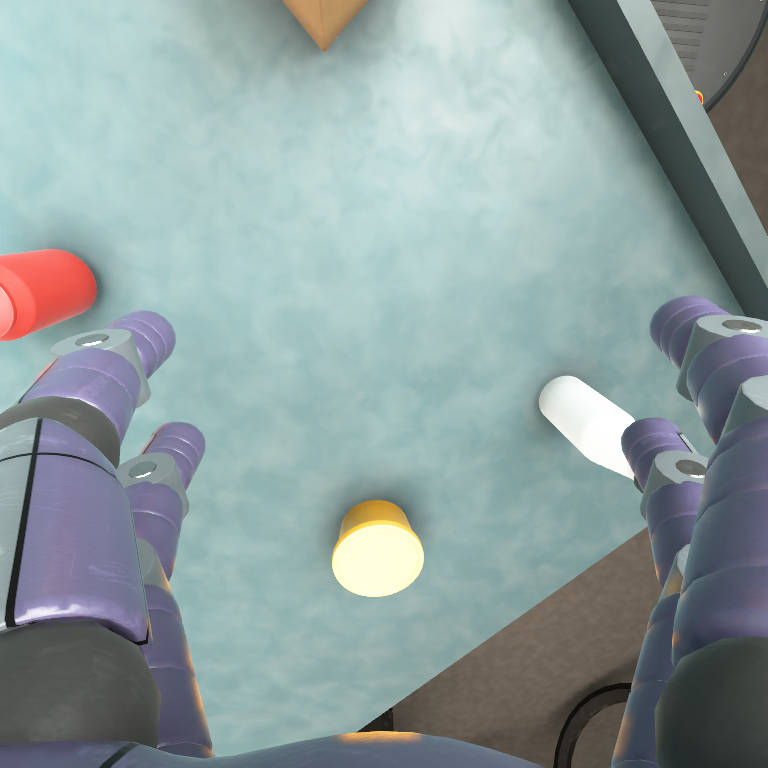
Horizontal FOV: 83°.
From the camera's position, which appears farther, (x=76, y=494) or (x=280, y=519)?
(x=280, y=519)

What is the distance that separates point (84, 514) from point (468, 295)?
424 millimetres

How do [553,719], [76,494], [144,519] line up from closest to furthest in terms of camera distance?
[76,494] < [144,519] < [553,719]

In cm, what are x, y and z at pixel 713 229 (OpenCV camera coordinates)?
(32.3, -15.1, 42.5)

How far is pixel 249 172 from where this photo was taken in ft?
1.274

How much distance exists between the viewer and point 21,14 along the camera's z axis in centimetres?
33.4

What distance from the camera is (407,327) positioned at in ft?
1.493

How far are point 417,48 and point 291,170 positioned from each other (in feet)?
0.479

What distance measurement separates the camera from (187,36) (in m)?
0.348

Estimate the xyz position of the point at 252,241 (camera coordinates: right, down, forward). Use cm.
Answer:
(-12.4, -13.4, 41.0)

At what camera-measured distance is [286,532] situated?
537mm

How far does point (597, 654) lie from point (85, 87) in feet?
8.291

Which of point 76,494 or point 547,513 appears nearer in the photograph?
point 76,494

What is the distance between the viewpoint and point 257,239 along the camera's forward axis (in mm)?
409

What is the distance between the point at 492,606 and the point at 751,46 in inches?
48.52

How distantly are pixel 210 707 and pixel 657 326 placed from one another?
2.577 ft

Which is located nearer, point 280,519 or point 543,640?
point 280,519

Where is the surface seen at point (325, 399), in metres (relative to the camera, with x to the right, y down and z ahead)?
(-0.064, 0.017, 0.476)

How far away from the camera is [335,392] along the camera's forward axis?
1.556 ft

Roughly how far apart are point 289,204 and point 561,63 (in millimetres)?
269

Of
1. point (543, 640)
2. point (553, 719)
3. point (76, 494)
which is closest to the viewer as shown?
point (76, 494)

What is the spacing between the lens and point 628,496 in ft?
1.864

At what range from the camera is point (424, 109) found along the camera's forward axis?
0.383 meters
